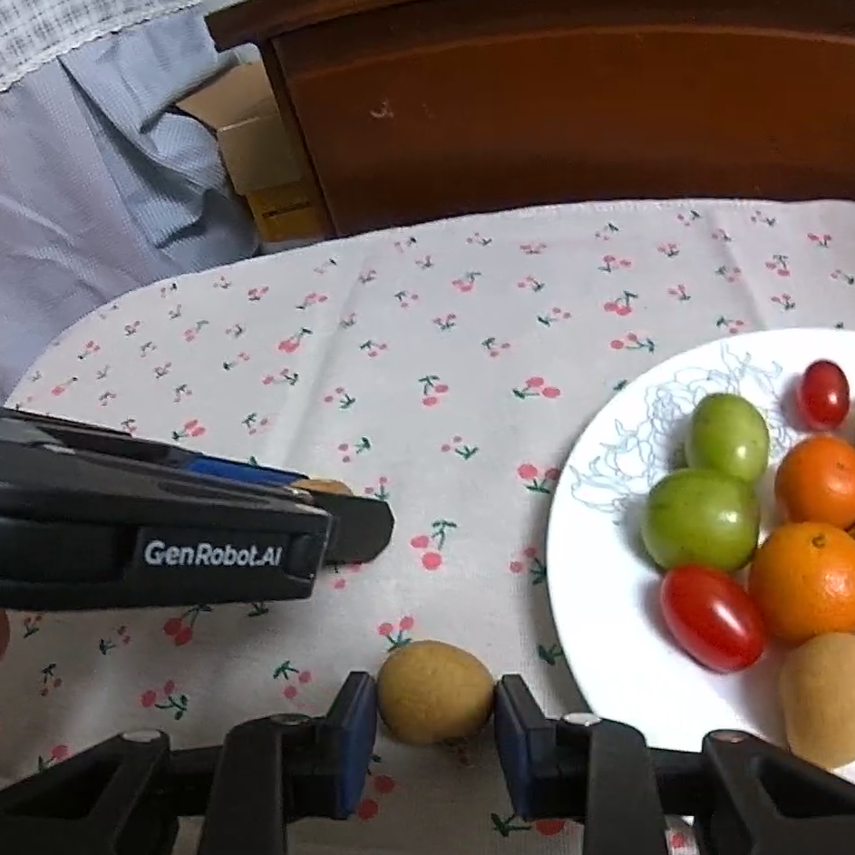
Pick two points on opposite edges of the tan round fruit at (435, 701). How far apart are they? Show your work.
Actual size ≈ 2.1 cm
Opposite edges: (435, 641), (435, 743)
Size in the image = 743 - 641 = 102 px
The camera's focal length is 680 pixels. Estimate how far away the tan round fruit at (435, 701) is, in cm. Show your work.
Depth = focal length * actual size / size in the image = 680 * 2.1 / 102 = 14.0 cm
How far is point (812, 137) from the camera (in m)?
0.284
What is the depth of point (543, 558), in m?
0.200
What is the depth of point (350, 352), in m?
0.294
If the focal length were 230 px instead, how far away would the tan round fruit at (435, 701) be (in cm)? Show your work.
Depth = focal length * actual size / size in the image = 230 * 2.1 / 102 = 4.7 cm
